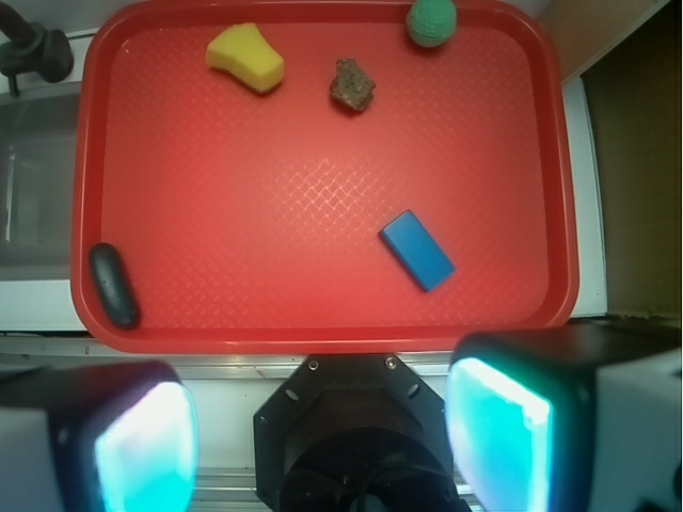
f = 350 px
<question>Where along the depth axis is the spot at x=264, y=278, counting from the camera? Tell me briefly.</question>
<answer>Roughly 28.9 cm from the viewpoint.</answer>
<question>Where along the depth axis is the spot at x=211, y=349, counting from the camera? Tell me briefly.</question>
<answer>Roughly 27.7 cm from the viewpoint.</answer>
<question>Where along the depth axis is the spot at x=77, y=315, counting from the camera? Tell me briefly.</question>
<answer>Roughly 29.1 cm from the viewpoint.</answer>
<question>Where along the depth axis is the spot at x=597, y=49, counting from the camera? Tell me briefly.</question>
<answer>Roughly 25.4 cm from the viewpoint.</answer>
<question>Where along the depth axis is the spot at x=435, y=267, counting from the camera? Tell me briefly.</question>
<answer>Roughly 28.2 cm from the viewpoint.</answer>
